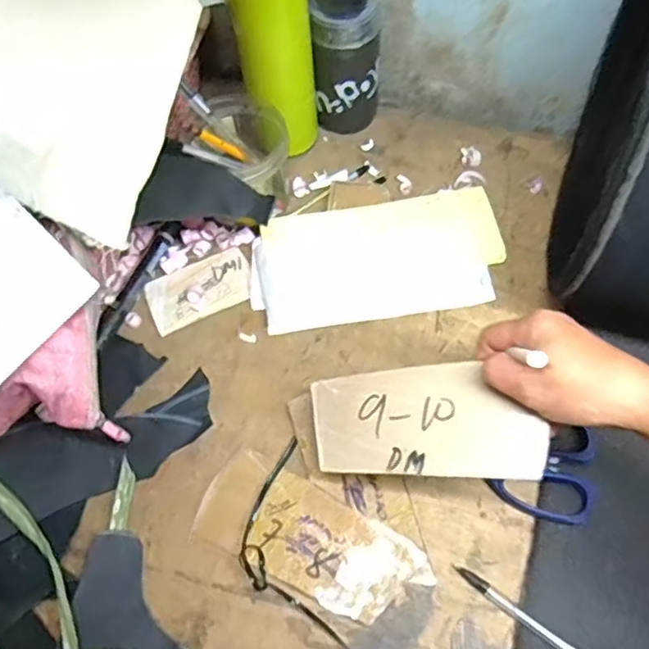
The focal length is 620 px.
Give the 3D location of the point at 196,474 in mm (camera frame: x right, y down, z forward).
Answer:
(-98, 116, 491)

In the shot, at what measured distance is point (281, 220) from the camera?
575 mm

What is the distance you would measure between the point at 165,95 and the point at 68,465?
278 mm

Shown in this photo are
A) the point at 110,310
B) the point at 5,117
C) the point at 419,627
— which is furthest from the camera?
the point at 110,310

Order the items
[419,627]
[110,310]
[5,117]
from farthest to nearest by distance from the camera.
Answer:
[110,310], [419,627], [5,117]

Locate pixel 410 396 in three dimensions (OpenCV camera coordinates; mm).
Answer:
(58, 48, 416)

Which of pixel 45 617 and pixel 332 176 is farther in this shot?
pixel 332 176

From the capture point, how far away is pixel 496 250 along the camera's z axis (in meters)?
0.560

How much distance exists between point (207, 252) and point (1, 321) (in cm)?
21.5

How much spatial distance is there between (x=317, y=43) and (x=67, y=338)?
0.330 metres

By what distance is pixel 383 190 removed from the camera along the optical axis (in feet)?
1.952

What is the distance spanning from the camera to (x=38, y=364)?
1.328 feet

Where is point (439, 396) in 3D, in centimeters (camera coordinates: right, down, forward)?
(7.5, 4.7, 40.5)

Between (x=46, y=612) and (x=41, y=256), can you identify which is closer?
(x=41, y=256)

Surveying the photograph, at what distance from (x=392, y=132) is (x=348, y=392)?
31.7cm

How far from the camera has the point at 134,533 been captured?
1.549ft

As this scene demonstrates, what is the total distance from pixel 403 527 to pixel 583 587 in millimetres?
132

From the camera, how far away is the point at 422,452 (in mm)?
398

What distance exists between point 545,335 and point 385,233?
0.243m

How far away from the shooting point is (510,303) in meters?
0.542

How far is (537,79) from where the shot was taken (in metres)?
0.596

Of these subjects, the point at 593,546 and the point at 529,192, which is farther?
the point at 529,192

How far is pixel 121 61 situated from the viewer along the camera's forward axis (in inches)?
15.92
